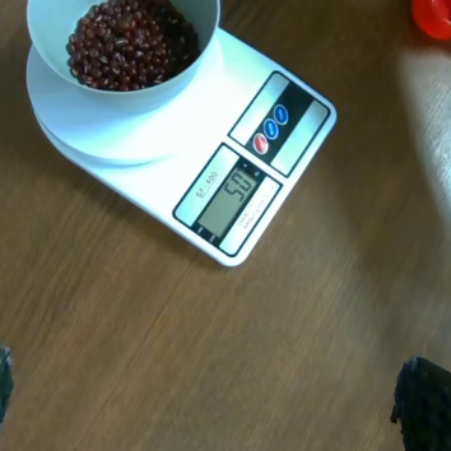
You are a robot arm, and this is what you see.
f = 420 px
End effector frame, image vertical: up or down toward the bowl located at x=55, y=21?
up
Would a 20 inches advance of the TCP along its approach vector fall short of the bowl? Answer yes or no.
no
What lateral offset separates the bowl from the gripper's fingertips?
left by 4.1 inches
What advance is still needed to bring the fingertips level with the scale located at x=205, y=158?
8.9 inches
